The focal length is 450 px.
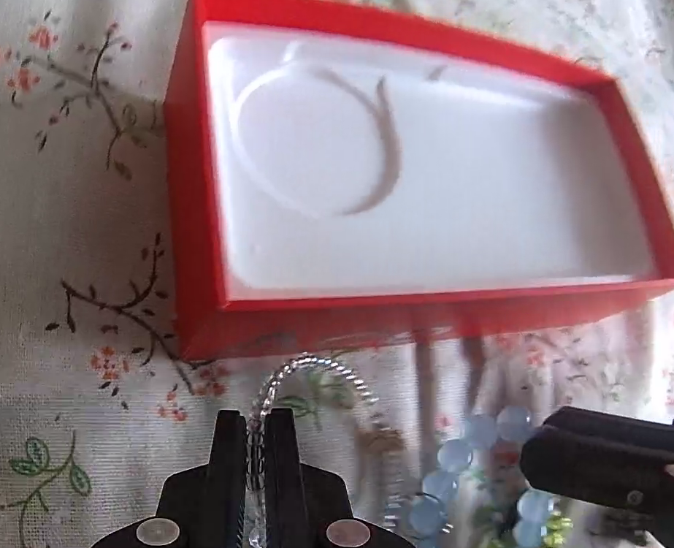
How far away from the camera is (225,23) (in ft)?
0.456

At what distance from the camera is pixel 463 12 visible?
261 mm

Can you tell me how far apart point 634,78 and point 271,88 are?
12.90 inches

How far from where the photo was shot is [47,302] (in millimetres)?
129

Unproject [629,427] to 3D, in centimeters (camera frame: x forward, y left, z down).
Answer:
(14.2, -9.2, 4.6)

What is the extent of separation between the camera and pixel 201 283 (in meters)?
0.114

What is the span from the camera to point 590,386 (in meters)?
0.204

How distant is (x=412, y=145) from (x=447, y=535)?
0.426 feet

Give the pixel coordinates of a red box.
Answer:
[407, 316]

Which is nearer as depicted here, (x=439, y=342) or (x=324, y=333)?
(x=324, y=333)

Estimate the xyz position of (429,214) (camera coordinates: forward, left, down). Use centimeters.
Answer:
(15.7, -2.8, -1.8)

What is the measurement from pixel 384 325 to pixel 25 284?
0.099 metres

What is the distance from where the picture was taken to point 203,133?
0.112m

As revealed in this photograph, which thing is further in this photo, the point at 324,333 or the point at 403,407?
the point at 403,407

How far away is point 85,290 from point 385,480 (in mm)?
108

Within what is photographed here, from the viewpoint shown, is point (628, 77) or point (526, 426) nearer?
point (526, 426)

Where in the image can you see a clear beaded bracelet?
(320, 371)

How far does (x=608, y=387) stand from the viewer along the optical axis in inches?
8.20

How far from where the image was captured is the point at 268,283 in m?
0.126
